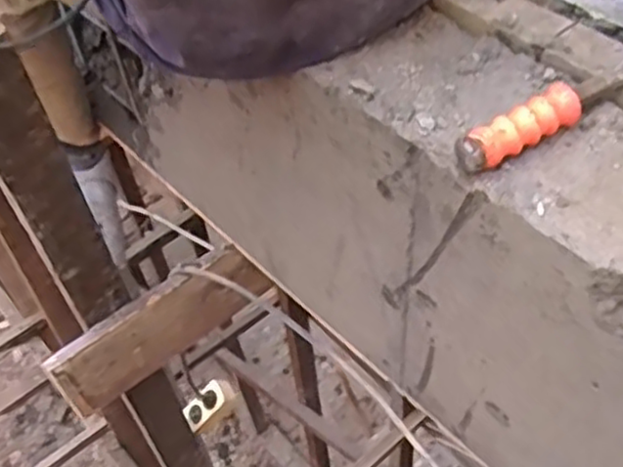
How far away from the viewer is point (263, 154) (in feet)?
2.649

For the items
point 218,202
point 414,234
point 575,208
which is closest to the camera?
point 575,208

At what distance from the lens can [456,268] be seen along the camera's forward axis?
631 mm

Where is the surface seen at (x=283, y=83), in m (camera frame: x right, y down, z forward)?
(-0.027, -0.141, 0.675)

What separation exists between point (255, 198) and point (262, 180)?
5.4 centimetres

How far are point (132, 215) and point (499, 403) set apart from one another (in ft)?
6.613

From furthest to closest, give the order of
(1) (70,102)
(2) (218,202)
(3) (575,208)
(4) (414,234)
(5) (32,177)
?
(1) (70,102) > (2) (218,202) > (5) (32,177) > (4) (414,234) > (3) (575,208)

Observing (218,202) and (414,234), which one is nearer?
(414,234)

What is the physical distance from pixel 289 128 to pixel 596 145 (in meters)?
0.296

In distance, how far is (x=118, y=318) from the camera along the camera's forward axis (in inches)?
38.35

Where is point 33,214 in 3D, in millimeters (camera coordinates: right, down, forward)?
(-308, -21, 804)

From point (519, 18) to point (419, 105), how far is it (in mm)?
145

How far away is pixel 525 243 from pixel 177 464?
3.097 ft

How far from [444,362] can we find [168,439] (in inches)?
26.84

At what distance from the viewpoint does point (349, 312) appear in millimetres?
848

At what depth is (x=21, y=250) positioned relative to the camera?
1.583 meters

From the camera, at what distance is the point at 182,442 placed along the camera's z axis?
1.301 metres

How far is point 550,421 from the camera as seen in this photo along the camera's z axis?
2.123 ft

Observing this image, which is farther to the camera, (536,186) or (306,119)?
(306,119)

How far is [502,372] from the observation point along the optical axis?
2.180 feet

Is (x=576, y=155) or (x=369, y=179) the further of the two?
(x=369, y=179)

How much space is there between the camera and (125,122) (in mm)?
1225

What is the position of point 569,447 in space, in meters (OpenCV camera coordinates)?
(0.234, 0.195, 0.645)
